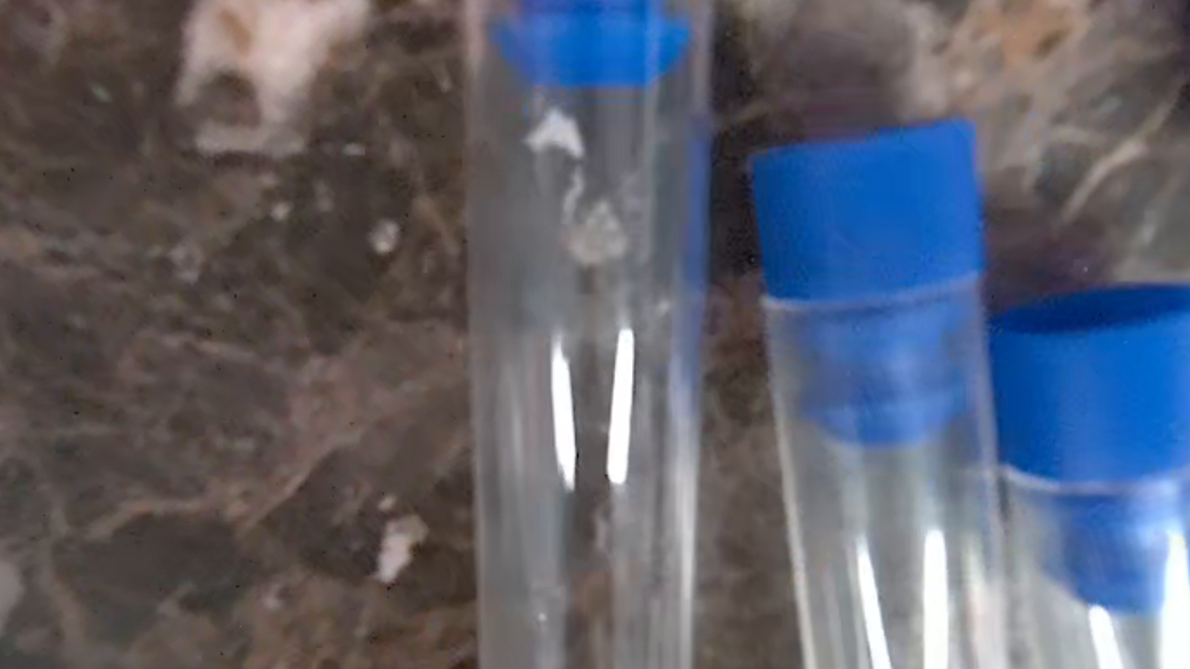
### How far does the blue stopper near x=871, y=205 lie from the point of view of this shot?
0.081 metres

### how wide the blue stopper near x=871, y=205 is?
0.014 metres

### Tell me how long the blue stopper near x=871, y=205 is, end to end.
0.022 metres

